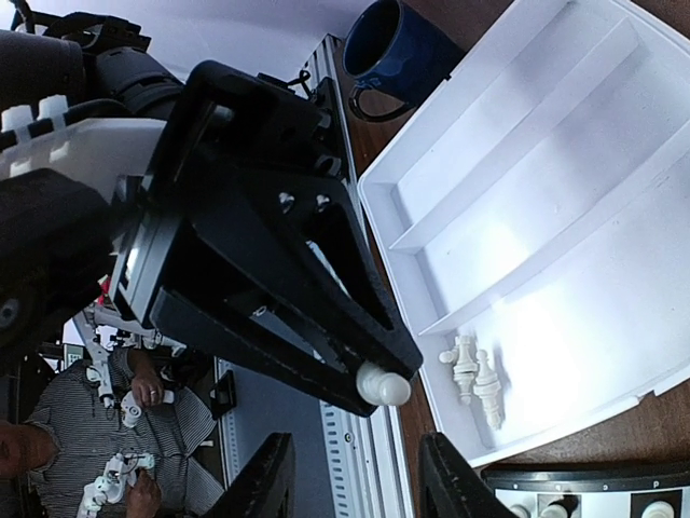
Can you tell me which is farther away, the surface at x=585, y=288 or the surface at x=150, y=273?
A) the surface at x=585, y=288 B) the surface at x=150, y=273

A

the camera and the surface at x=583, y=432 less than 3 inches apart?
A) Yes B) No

B

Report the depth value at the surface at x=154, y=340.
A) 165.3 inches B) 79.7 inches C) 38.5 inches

C

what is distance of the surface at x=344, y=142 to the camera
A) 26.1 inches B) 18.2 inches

B

